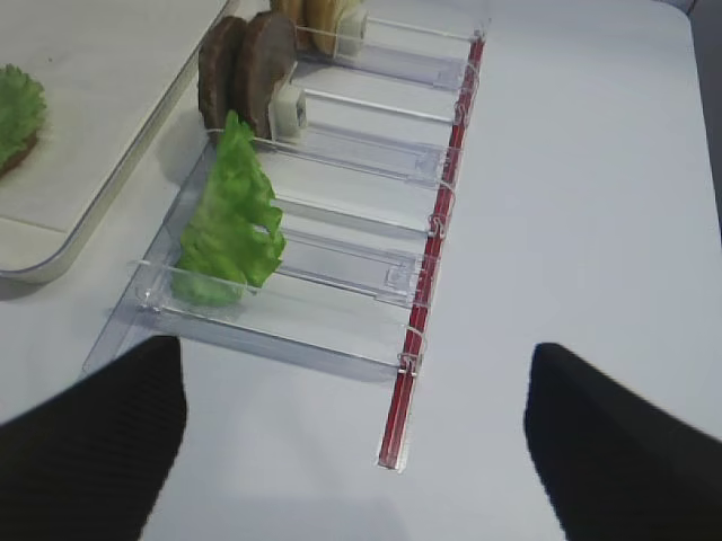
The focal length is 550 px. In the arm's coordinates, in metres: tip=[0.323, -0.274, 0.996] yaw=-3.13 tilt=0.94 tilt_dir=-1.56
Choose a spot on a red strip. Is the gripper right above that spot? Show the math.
Red strip: pixel (434, 237)
Going straight down, the gripper lands at: (357, 502)
Error right in the picture ≈ 0.054 m
Error up in the picture ≈ 0.173 m
Picture right, in the arm's axes = (cos(yaw), sin(yaw)) = (cos(-3.13), sin(-3.13)) = (-1.000, -0.012)
Picture up, in the arm's axes = (-sin(yaw), cos(yaw)) = (0.012, -1.000)
Move = error right × picture right + error up × picture up = 0.054 × (-1.000, -0.012) + 0.173 × (0.012, -1.000) = (-0.052, -0.174) m
New position = tip + move = (0.323, -0.274) + (-0.052, -0.174) = (0.271, -0.448) m
Distance to move = √((-0.052)² + (-0.174)²) = 0.182 m
Lined up (within 0.02 m)? 0.182 ≥ 0.02, so no
